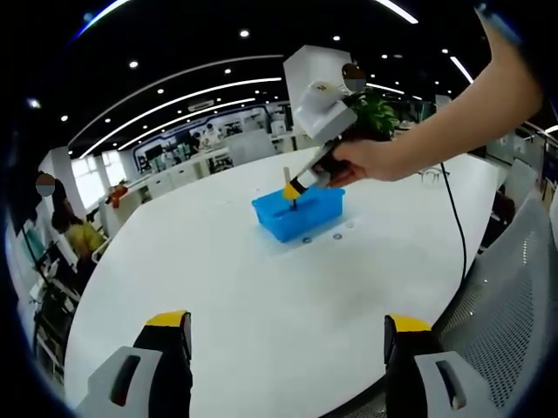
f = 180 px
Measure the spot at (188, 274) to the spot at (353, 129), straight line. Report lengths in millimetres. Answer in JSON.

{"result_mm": 358}

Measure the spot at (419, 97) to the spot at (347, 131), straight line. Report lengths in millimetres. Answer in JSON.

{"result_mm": 5359}

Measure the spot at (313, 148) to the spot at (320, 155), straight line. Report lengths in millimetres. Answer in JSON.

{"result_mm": 1056}

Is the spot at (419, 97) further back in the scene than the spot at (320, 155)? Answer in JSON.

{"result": true}

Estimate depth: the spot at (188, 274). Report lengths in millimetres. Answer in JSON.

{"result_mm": 296}

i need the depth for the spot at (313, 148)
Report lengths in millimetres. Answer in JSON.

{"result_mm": 1175}

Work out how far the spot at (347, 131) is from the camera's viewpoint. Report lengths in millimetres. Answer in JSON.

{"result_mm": 205}

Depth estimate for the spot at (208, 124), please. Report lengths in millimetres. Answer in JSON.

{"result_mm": 4255}

